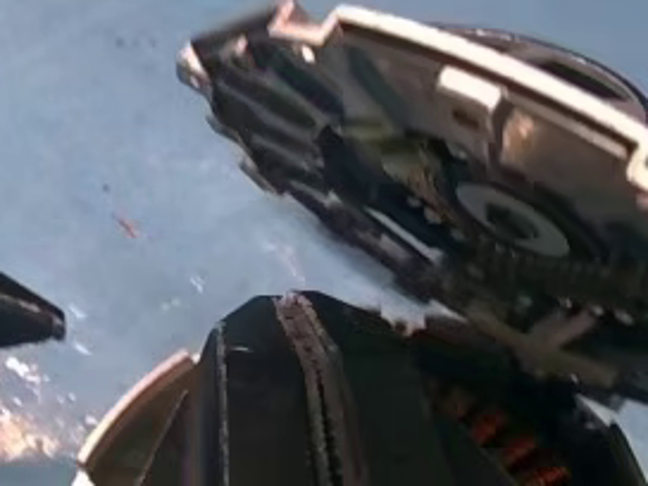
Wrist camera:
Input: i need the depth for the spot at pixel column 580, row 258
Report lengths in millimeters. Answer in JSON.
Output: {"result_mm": 122}
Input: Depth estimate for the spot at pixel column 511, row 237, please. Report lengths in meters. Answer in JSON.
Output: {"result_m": 0.130}
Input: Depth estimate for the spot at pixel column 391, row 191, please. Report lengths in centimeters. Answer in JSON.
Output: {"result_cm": 14.1}
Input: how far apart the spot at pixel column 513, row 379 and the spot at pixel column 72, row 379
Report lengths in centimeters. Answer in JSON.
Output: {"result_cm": 9.9}
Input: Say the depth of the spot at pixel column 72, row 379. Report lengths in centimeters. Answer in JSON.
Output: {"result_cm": 21.0}
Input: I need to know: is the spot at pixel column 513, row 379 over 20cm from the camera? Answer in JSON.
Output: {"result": false}
